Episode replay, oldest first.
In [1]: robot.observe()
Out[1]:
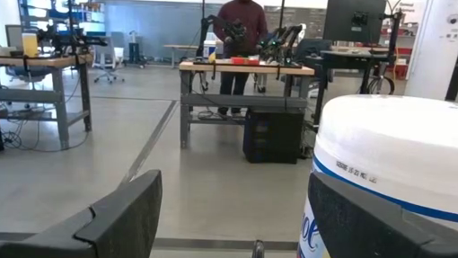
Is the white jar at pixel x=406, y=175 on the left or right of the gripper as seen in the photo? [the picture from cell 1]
right

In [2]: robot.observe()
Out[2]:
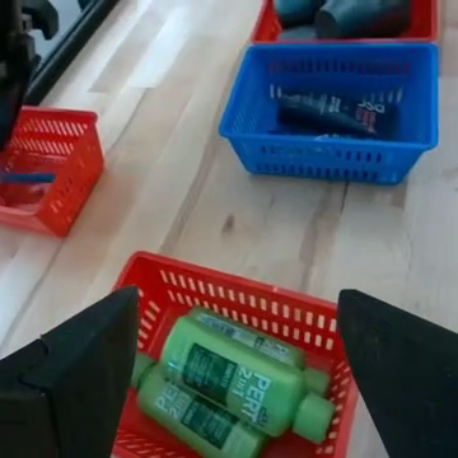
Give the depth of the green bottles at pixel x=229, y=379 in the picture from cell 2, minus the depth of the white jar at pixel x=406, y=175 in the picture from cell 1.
0.091 m

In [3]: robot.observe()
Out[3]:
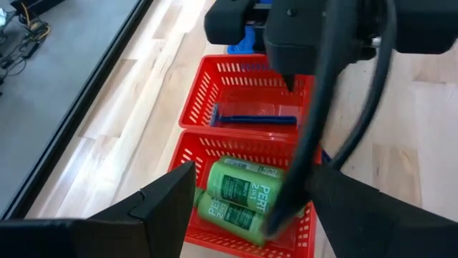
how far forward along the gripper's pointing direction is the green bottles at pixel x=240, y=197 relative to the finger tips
0.092 m

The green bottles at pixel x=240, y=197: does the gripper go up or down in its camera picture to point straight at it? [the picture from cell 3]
down

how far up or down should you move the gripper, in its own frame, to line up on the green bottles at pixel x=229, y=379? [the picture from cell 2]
0.092 m down

